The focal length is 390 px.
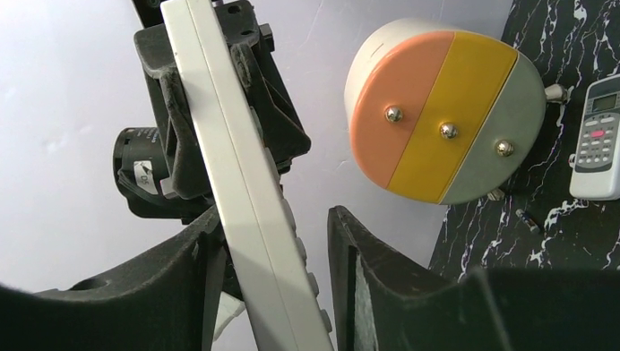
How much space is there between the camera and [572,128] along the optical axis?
47.6 cm

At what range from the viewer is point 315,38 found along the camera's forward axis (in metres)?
0.673

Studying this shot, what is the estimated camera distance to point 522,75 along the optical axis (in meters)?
0.463

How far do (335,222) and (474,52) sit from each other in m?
0.401

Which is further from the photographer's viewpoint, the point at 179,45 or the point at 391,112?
the point at 391,112

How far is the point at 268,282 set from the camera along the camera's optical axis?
105 mm

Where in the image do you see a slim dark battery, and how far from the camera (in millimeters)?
[529,221], 495 millimeters

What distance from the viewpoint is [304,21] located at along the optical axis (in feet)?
2.189

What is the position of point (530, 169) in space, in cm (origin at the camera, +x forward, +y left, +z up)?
(52.9, -29.7, 0.8)

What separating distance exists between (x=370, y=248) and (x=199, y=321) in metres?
0.051

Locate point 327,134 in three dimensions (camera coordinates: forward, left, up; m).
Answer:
(0.702, -0.031, 0.074)

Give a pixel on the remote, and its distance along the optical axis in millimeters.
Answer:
(236,164), 119 millimeters

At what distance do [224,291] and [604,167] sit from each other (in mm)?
391

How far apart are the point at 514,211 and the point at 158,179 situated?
47.3 centimetres

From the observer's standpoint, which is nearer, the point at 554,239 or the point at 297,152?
the point at 297,152

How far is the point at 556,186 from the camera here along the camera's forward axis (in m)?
0.476

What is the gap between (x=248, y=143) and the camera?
0.396ft

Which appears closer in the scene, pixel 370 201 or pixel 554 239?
pixel 554 239

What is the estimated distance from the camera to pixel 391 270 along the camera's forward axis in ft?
0.273
